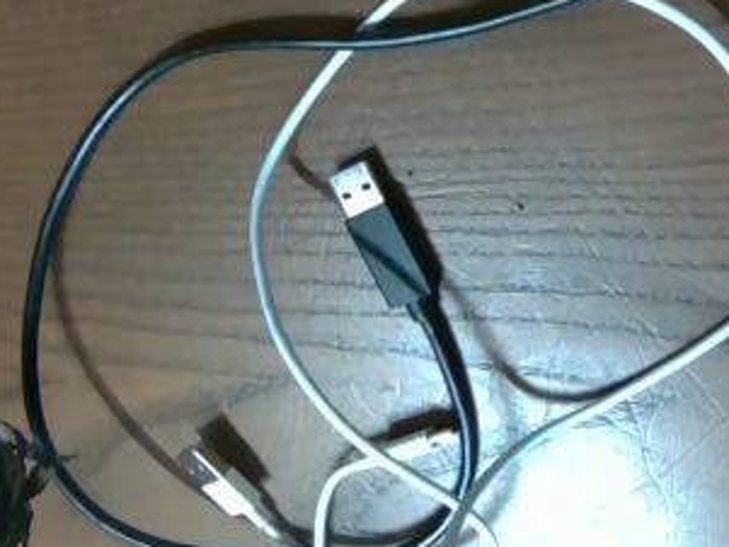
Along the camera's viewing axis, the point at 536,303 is 8.0 inches out.
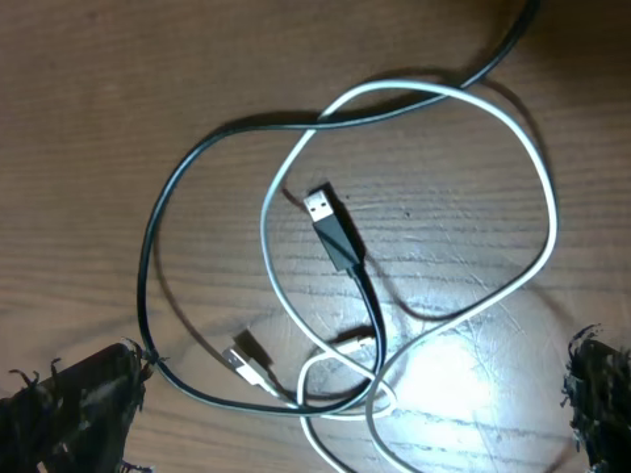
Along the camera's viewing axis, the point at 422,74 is 6.9 inches out.
